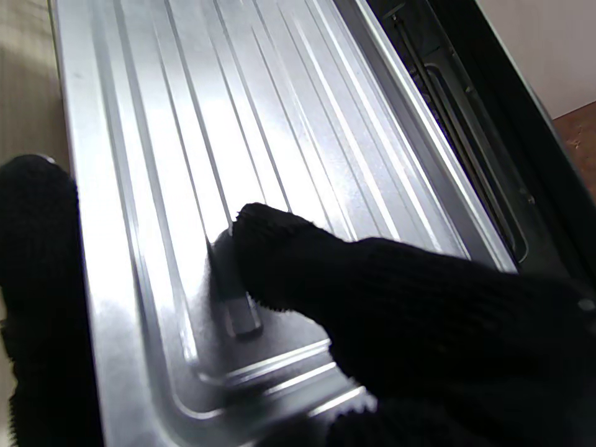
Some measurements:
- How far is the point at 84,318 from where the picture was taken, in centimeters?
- 7.4 cm
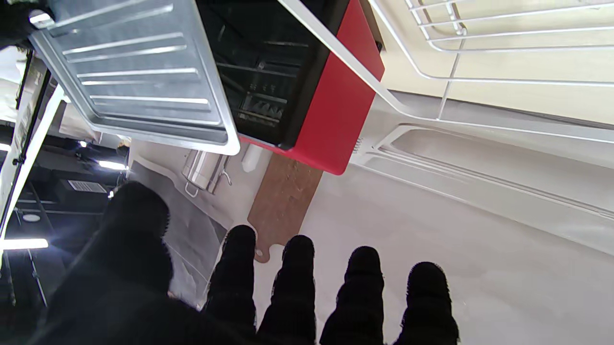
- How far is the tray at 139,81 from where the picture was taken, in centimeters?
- 24.2 cm
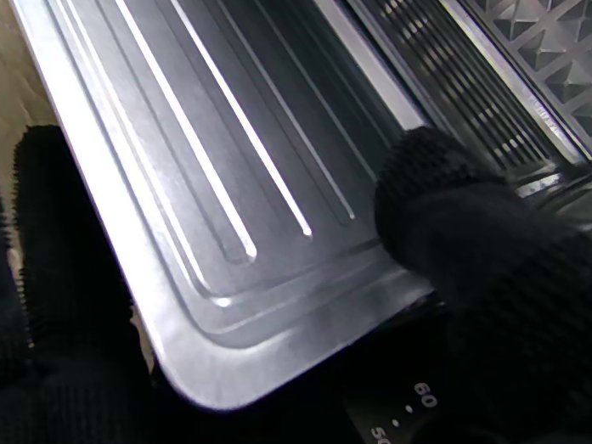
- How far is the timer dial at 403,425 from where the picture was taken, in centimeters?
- 12.0 cm
